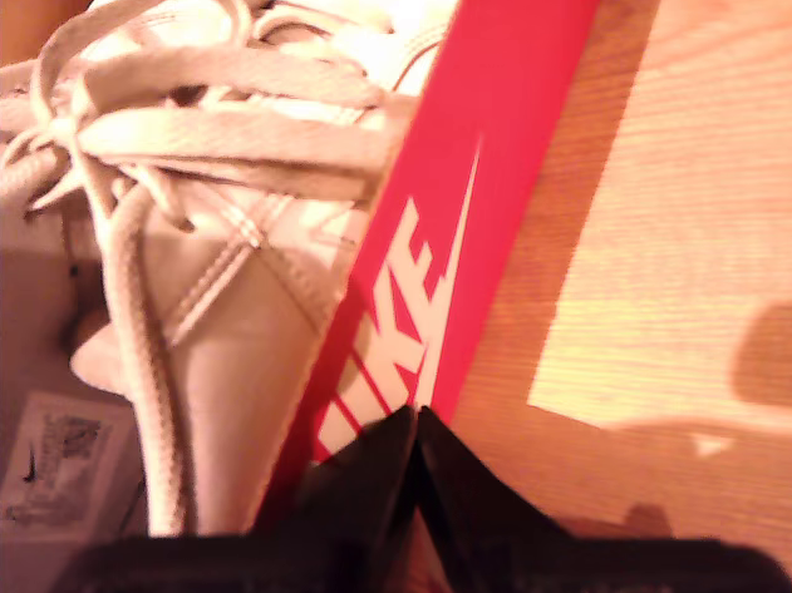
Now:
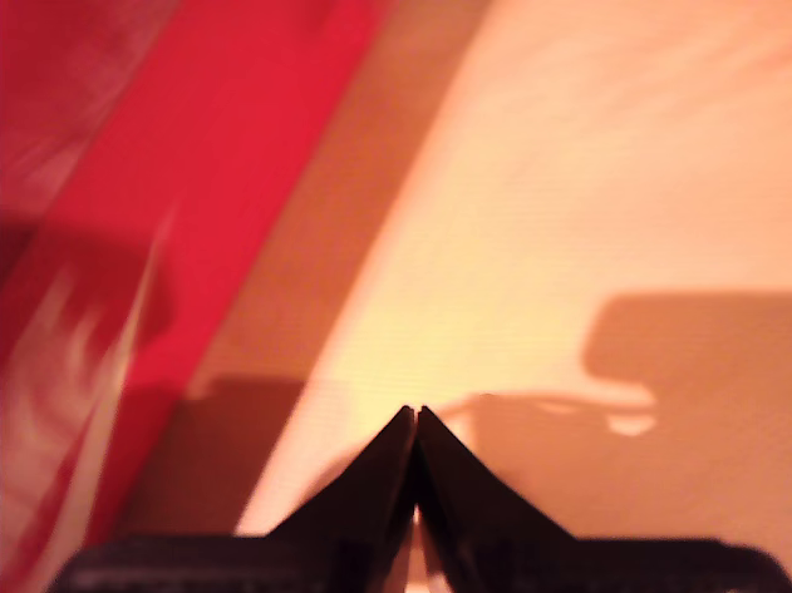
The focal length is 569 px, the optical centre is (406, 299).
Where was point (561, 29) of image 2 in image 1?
out of view
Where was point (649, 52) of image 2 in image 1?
out of view
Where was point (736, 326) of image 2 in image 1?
out of view
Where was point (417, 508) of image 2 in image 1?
on the gripper
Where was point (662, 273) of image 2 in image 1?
out of view
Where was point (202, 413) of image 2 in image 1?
hidden
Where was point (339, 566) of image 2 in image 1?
on the gripper
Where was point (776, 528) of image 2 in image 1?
out of view
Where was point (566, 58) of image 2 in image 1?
out of view
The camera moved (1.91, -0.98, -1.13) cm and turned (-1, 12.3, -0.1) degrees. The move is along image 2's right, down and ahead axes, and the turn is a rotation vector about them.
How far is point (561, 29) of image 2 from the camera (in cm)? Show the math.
In image 1: out of view, so can't triangulate
Depth: about 21.0 cm
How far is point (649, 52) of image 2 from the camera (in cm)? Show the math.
In image 1: out of view, so can't triangulate
Depth: about 20.2 cm
